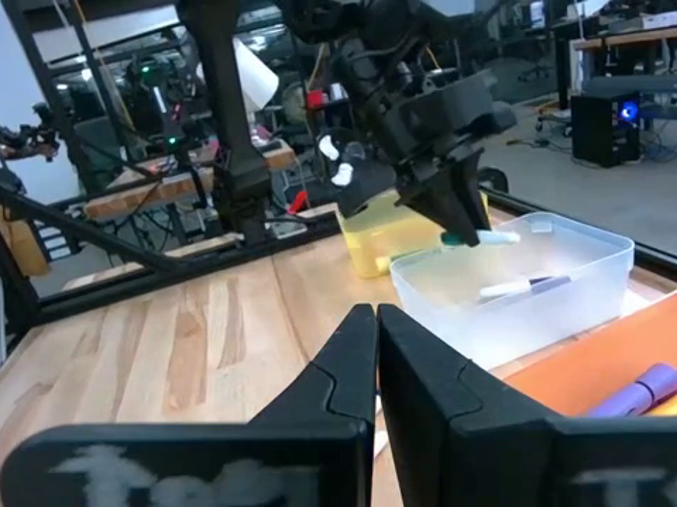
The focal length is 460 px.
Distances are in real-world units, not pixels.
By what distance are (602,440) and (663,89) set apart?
3.639 m

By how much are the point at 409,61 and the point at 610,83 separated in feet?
11.466

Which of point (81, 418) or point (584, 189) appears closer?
point (81, 418)

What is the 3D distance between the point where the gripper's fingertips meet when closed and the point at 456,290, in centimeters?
39.0

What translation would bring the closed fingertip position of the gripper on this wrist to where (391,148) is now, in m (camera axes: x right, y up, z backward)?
(0.034, 0.108, -0.282)

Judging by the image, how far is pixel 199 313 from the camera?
0.605m

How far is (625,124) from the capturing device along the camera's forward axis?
302.6 cm

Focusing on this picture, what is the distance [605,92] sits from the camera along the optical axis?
307.7 cm

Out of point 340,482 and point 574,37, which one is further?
point 574,37

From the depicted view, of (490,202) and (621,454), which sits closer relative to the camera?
(621,454)

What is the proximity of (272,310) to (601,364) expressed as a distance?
0.372 meters

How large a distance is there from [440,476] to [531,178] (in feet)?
11.816

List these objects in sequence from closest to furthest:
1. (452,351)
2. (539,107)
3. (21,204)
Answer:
1. (452,351)
2. (21,204)
3. (539,107)

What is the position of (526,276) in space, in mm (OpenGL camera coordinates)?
(204, -25, -494)

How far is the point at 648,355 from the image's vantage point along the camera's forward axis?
0.298 metres

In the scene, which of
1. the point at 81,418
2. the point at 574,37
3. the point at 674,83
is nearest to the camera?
the point at 81,418

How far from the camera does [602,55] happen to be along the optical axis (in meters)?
3.383

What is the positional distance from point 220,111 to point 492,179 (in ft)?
1.482

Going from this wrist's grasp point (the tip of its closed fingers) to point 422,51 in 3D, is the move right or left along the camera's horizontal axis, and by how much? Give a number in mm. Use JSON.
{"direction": "right", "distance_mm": 55}

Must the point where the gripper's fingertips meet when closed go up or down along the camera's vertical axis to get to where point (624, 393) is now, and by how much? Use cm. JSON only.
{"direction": "down", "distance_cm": 6.7}

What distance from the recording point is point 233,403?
417mm

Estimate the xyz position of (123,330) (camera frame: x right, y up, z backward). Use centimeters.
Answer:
(-28.8, -10.3, -61.3)

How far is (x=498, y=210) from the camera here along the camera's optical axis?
68.8cm

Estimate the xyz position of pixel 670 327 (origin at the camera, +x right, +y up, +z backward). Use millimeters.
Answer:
(222, -49, -302)

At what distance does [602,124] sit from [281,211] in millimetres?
3058

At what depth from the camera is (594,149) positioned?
3.198m

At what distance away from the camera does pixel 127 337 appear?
0.591 metres
